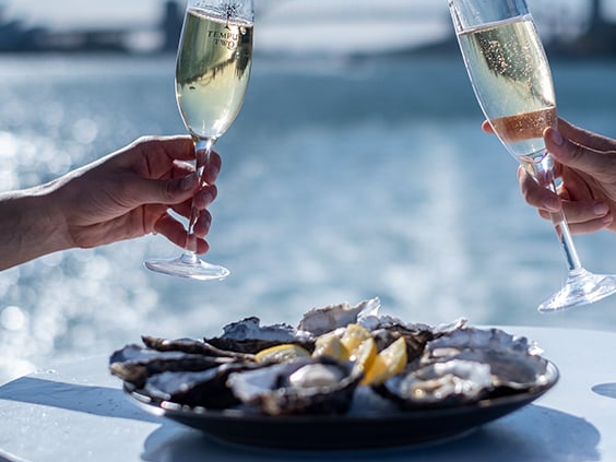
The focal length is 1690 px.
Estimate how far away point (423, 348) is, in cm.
105.6
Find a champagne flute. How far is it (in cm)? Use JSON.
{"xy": [519, 103], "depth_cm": 127.5}
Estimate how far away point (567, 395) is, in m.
1.130
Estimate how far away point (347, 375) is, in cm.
95.0
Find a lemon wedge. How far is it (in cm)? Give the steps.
Location: (282, 353)
Opposite edges: (255, 355), (308, 352)
Apparent size = √((308 - 255)² + (355 - 352)²) = 53 px
True size ≈ 3.3 cm
Depth = focal length · true size / apparent size = 1690 · 3.3 / 53 = 105.2 cm
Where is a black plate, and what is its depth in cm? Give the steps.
Location: (348, 424)
Opposite edges: (149, 411), (555, 381)
Apparent size = √((555 - 149)² + (411 - 381)²) = 407 px
True size ≈ 22.8 cm
Depth = focal length · true size / apparent size = 1690 · 22.8 / 407 = 94.7 cm
